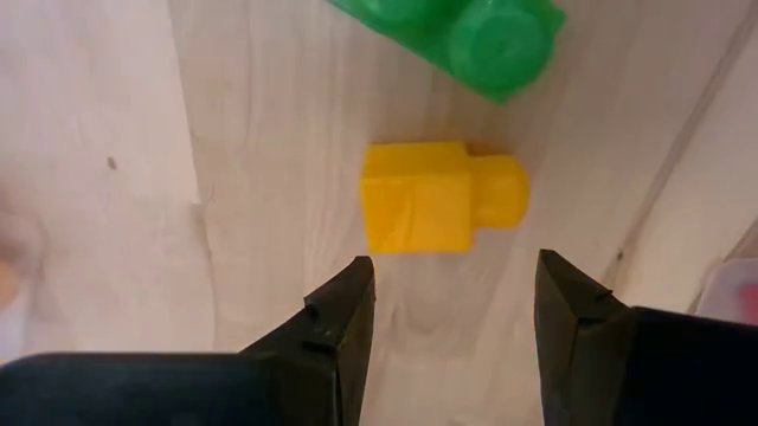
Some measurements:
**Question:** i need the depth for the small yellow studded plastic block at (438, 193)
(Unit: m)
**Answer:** 0.126 metres

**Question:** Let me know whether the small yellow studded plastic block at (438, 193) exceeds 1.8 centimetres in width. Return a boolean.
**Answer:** true

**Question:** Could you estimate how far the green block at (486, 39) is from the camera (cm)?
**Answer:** 9.6 centimetres

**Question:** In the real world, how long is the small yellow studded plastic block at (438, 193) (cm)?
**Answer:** 5.8 centimetres

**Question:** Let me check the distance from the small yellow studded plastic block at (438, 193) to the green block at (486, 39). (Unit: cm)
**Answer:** 4.8 centimetres

